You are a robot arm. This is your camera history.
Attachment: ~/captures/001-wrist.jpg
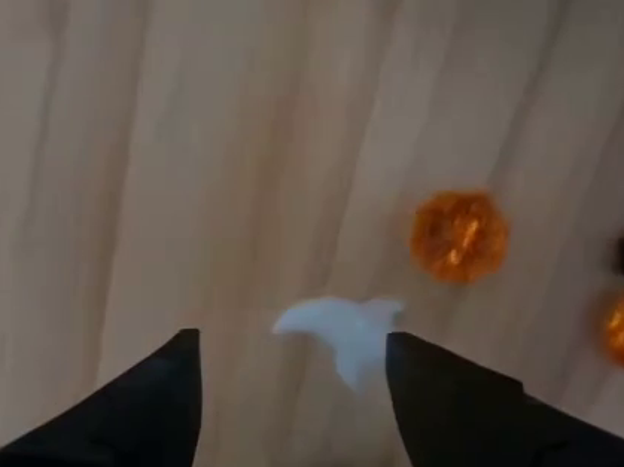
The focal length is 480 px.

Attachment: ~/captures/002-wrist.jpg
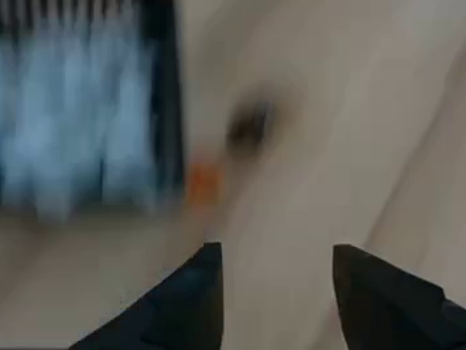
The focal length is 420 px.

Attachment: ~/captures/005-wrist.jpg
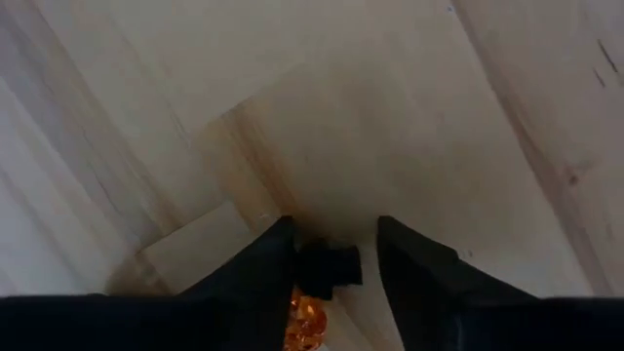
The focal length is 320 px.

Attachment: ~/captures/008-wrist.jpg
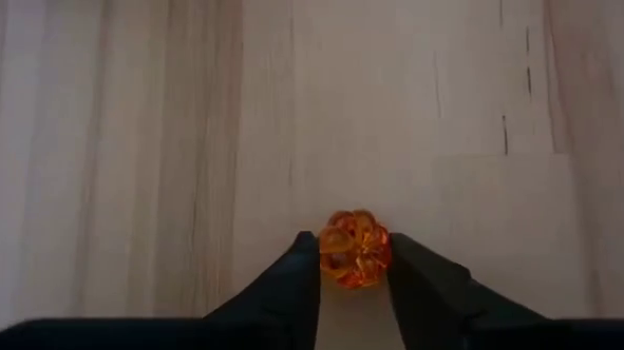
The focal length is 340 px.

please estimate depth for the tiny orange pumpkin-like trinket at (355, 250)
9 cm
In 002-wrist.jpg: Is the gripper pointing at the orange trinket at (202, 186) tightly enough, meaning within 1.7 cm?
No
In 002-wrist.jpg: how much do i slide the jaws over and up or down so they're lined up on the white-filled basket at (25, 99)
Left: 12 cm, up: 3 cm
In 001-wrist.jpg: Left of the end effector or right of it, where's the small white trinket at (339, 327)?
Right
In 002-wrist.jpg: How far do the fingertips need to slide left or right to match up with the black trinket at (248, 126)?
Left: 1 cm
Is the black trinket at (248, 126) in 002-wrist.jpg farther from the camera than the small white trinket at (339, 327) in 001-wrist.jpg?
Yes
